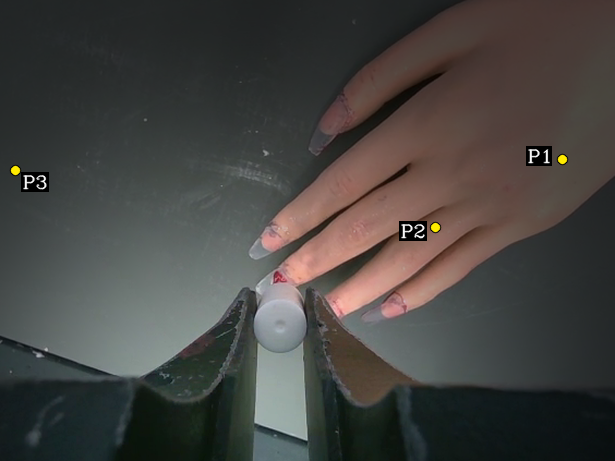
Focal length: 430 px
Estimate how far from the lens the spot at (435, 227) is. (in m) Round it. 0.16 meters.
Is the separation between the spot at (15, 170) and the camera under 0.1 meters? No.
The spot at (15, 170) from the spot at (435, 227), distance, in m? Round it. 0.19 meters.
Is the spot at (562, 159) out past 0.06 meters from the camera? Yes.
